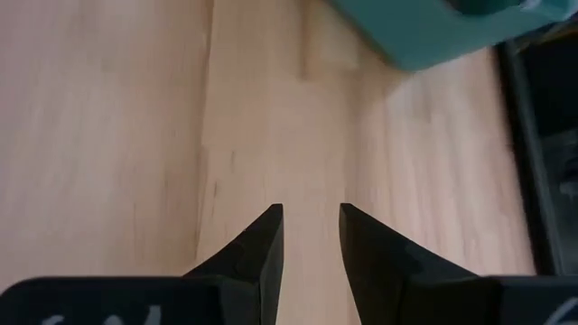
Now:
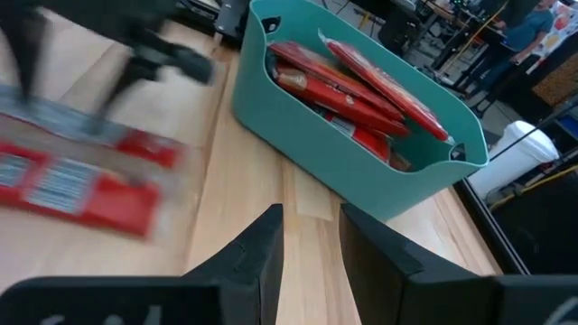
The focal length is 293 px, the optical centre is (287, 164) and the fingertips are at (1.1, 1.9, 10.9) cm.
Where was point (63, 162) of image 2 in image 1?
out of view
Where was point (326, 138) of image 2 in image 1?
out of view
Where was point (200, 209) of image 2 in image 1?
[211, 55]
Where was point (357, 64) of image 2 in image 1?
out of view
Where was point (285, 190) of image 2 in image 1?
[308, 30]
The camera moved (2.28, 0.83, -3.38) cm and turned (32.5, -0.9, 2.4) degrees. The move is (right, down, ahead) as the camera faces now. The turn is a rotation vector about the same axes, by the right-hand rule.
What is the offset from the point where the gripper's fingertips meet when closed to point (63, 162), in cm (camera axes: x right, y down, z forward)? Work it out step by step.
Match in image 1: out of view, so can't triangulate
Estimated depth ≈ 20.6 cm
Right of the camera ≈ -15.9 cm
Down from the camera ≈ -0.1 cm
Offset = (right, down, depth) − fingertips = (-15.9, -0.1, 20.6) − (1.1, 1.9, 10.9) = (-17.0, -2.0, 9.7) cm
Is that point where the fingertips would close? no
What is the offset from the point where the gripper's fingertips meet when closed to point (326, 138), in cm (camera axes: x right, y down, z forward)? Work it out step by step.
Match in image 1: out of view, so can't triangulate
Estimated depth ≈ 28.7 cm
Right of the camera = (x − centre x) × depth ÷ focal length = (326 − 287) × 28.7 ÷ 293 = 3.8 cm
Down from the camera = (y − centre y) × depth ÷ focal length = (138 − 164) × 28.7 ÷ 293 = -2.5 cm
Offset = (right, down, depth) − fingertips = (3.8, -2.5, 28.7) − (1.1, 1.9, 10.9) = (2.7, -4.4, 17.8) cm
Is that point where the fingertips would close? no
